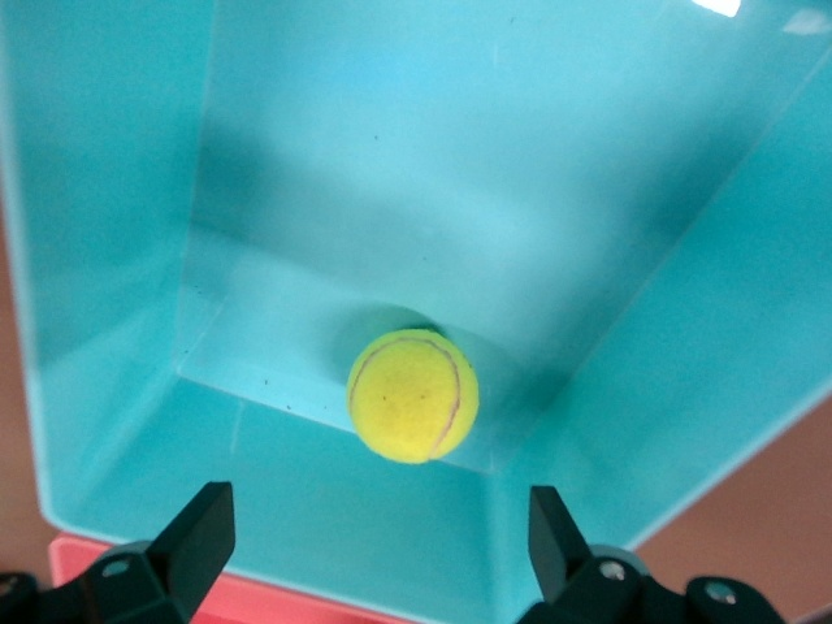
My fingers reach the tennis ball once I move 0.8cm to the right, 2.1cm up and 5.7cm forward.
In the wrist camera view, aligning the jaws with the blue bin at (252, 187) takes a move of 6.2cm to the left and 10.8cm up.
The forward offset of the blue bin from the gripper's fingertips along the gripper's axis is 7.1cm.
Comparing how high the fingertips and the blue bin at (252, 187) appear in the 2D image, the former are lower.
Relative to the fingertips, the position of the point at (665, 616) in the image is lower.
